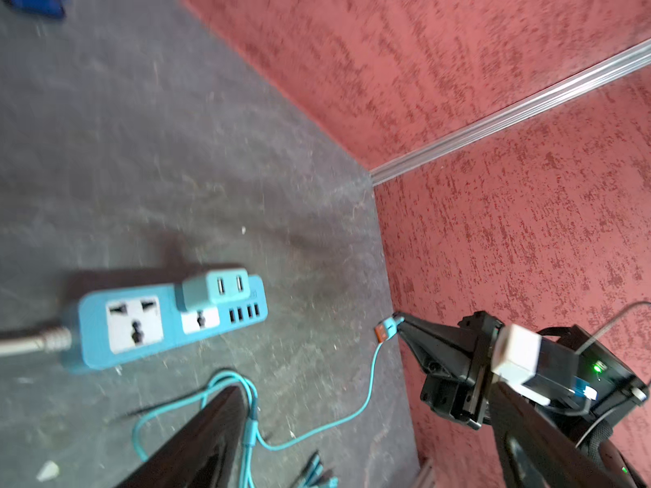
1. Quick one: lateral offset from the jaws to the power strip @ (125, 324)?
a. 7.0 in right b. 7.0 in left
b. 7.0 in left
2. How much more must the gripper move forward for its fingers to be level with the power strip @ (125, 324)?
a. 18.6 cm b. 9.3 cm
b. 9.3 cm
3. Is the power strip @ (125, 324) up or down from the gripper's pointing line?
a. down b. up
a. down
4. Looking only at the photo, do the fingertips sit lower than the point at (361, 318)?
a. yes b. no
a. yes
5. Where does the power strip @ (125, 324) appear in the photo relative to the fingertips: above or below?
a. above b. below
a. above
